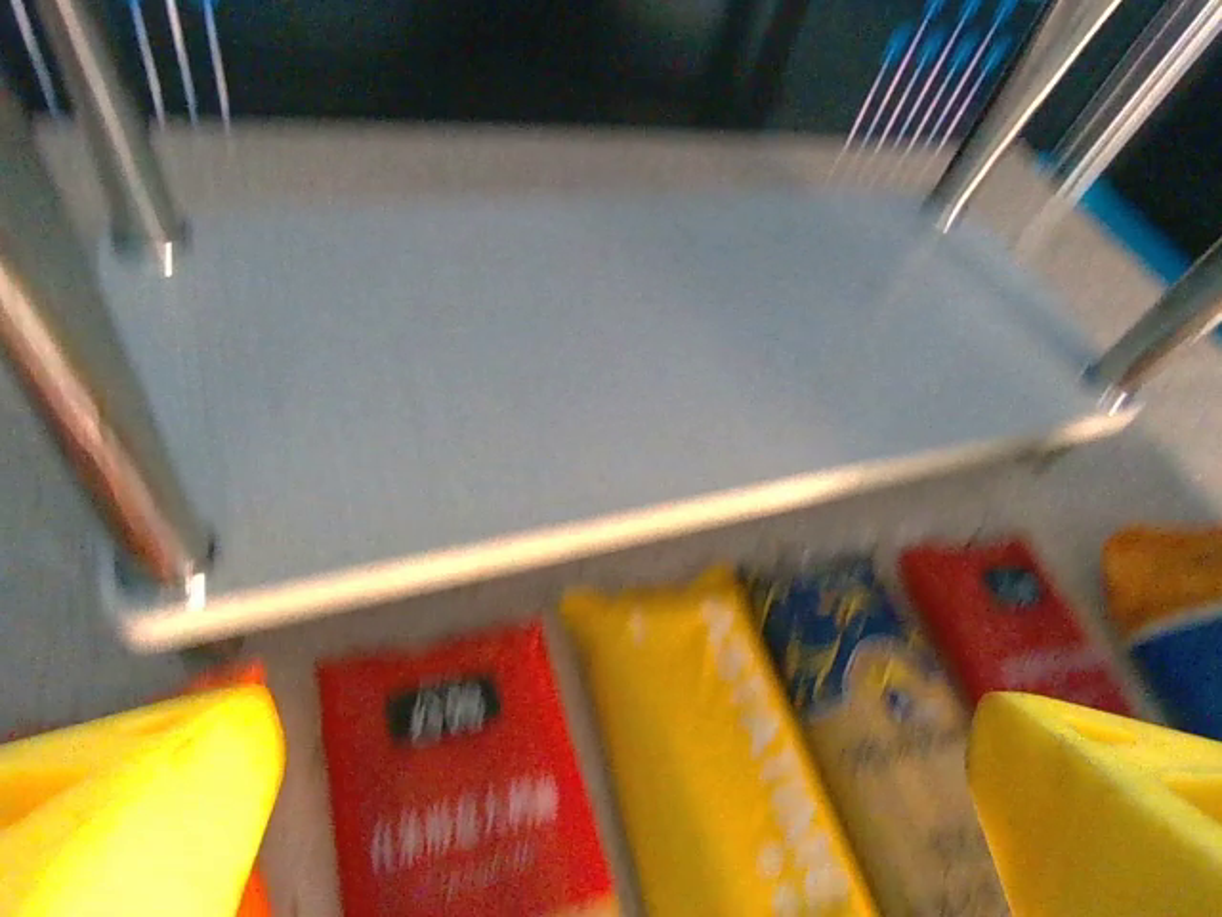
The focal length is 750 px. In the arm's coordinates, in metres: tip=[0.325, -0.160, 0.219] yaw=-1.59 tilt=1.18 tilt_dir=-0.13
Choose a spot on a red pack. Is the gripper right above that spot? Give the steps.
Red pack: at (461, 803)
Where the gripper would land: (488, 909)
Error right in the image ~ -0.010 m
Error up in the image ~ 0.035 m
Image right, in the arm's axes = (cos(yaw), sin(yaw)) = (cos(-1.59), sin(-1.59)) = (-0.019, -1.000)
Image up, in the arm's axes = (-sin(yaw), cos(yaw)) = (1.000, -0.019)
Move = error right * image right + error up * image up = -0.010 * (-0.019, -1.000) + 0.035 * (1.000, -0.019) = (0.035, 0.009) m
New position = tip + move = (0.325, -0.160) + (0.035, 0.009) = (0.360, -0.151) m
Distance to move = sqrt(0.035**2 + 0.009**2) = 0.036 m
Lined up (within 0.02 m)? 0.036 >= 0.02, so no
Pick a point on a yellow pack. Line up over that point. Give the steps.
Yellow pack: at (732, 826)
Where the gripper would land: (488, 909)
Error right in the image ~ 0.084 m
Error up in the image ~ 0.034 m
Image right, in the arm's axes = (cos(yaw), sin(yaw)) = (cos(-1.59), sin(-1.59)) = (-0.019, -1.000)
Image up, in the arm's axes = (-sin(yaw), cos(yaw)) = (1.000, -0.019)
Move = error right * image right + error up * image up = 0.084 * (-0.019, -1.000) + 0.034 * (1.000, -0.019) = (0.032, -0.085) m
New position = tip + move = (0.325, -0.160) + (0.032, -0.085) = (0.357, -0.245) m
Distance to move = sqrt(0.032**2 + (-0.085)**2) = 0.091 m
Lined up to begin with (within 0.02 m)? 0.091 >= 0.02, so no
